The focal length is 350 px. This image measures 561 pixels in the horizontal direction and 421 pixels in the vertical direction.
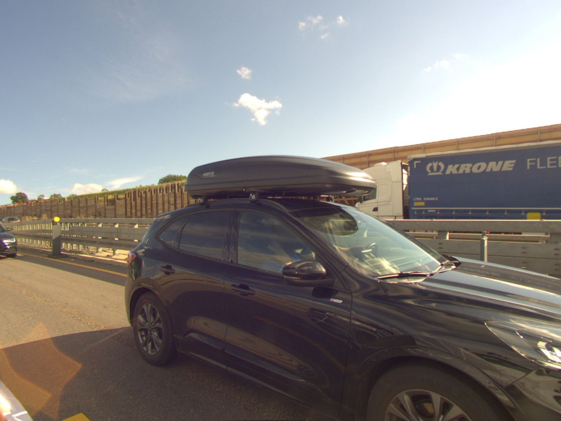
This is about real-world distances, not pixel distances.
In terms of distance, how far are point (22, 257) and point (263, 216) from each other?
14.2 metres

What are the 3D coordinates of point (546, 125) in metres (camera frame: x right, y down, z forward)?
(13.01, -4.03, 17.52)

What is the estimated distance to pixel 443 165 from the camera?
15.0 m

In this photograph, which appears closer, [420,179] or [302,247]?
[302,247]

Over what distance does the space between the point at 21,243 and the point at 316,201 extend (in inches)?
873

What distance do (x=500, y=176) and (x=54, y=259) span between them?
16725 millimetres

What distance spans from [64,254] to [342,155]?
1781cm

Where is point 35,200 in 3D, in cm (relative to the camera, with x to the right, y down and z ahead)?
(-4788, -185, 6684)

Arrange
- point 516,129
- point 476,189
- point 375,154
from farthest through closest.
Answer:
point 375,154 → point 516,129 → point 476,189

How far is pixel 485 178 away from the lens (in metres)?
14.0

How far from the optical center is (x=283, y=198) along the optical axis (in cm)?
340

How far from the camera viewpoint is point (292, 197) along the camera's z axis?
12.0 ft

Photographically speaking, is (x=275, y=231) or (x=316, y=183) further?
(x=316, y=183)

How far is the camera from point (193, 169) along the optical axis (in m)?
3.77

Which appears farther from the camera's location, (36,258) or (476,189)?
(476,189)

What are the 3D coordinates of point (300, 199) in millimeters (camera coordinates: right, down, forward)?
(226, -125, 3976)

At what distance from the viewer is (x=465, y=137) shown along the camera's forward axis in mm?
19732

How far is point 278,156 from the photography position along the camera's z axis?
10.6 ft

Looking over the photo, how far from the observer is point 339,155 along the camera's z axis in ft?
80.9

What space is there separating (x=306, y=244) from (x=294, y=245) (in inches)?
5.9

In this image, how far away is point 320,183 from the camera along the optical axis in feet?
9.61

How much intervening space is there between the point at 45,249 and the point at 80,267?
7229 millimetres

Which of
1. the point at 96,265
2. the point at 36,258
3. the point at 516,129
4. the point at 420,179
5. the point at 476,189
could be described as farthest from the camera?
the point at 516,129
